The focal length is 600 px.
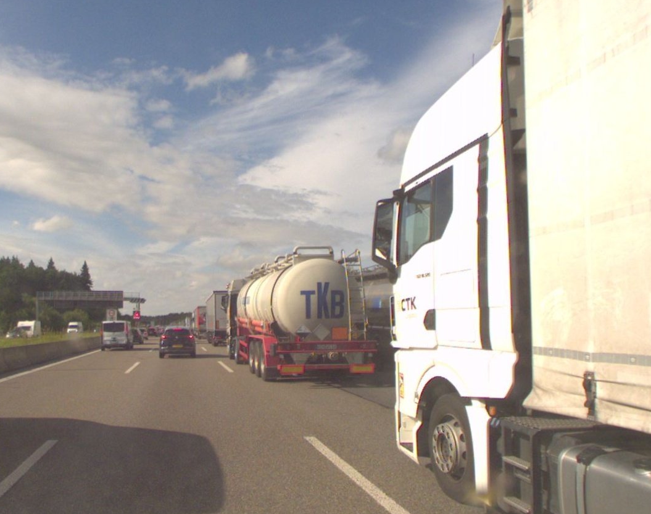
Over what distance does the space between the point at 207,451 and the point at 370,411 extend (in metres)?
4.21

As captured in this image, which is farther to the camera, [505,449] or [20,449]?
[20,449]

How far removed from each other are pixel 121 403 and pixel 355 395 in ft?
16.1

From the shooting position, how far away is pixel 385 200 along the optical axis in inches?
261

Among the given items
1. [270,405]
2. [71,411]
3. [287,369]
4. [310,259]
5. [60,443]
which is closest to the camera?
[60,443]

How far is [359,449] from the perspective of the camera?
24.1ft

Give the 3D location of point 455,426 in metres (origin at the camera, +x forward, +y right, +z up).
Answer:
(5.49, 1.08, -1.46)

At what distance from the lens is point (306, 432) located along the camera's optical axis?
8534mm

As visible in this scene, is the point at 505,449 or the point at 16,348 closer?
the point at 505,449

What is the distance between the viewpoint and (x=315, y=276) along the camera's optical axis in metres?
15.1

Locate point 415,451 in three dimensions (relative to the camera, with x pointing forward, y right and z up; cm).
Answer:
(613, 85, -189)

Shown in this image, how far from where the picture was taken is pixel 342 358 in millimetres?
16766

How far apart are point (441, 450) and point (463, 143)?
263cm

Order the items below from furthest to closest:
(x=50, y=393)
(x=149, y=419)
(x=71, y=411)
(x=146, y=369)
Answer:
(x=146, y=369) → (x=50, y=393) → (x=71, y=411) → (x=149, y=419)

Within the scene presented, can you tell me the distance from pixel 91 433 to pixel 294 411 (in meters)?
3.75

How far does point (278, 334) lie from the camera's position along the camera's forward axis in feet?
48.9

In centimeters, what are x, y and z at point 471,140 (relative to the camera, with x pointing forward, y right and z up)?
(532, 108, 88)

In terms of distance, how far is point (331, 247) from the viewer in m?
16.2

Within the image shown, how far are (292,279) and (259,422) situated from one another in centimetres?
625

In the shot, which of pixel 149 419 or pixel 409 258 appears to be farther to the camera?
pixel 149 419

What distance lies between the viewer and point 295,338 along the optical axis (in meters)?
15.3

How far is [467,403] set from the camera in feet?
16.8

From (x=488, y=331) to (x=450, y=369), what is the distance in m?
0.71
